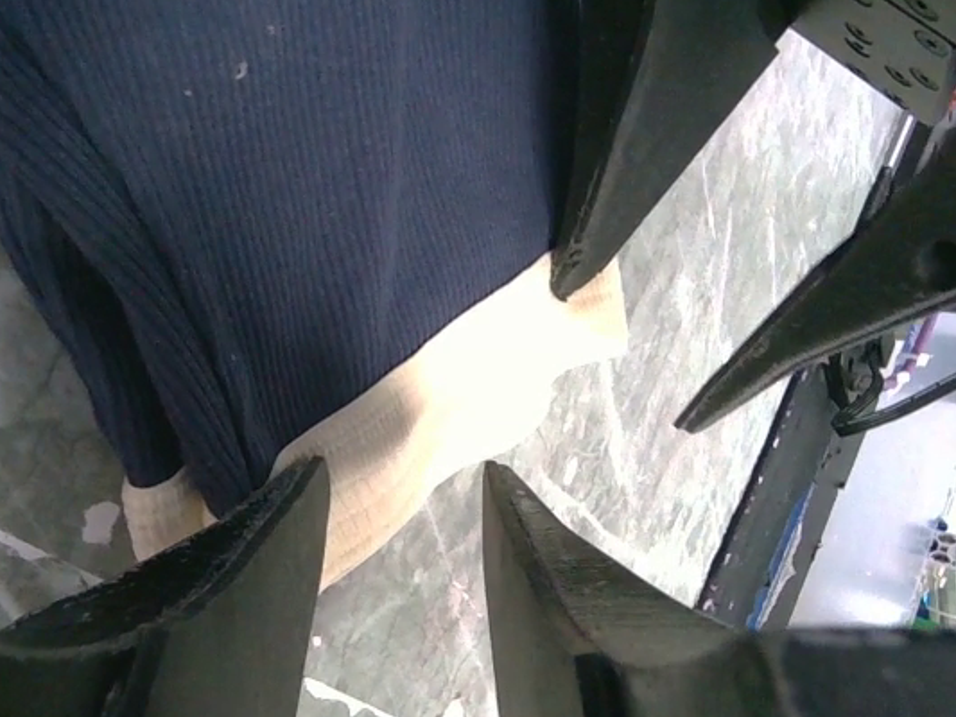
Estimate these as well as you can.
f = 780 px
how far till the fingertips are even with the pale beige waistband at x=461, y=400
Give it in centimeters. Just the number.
2.8
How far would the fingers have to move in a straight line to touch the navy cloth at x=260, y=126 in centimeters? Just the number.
6.8
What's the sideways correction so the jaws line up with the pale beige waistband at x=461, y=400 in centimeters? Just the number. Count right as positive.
1.3
